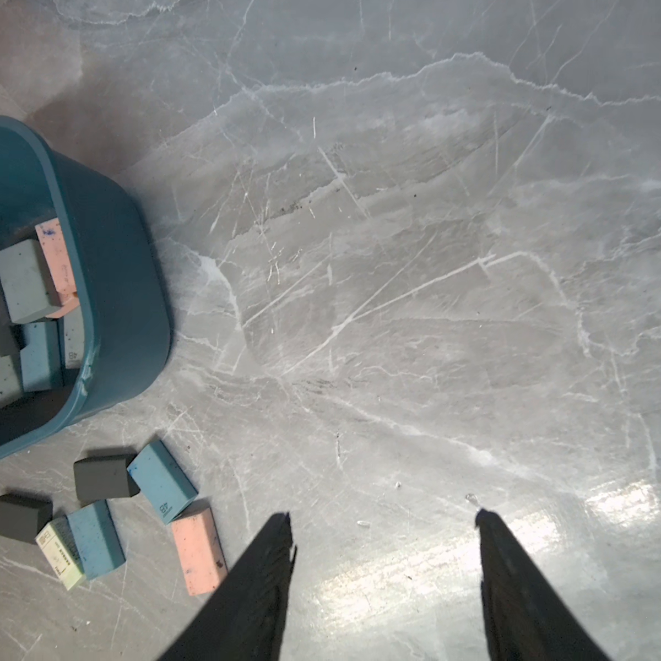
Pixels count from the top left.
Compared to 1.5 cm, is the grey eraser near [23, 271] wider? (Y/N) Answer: Y
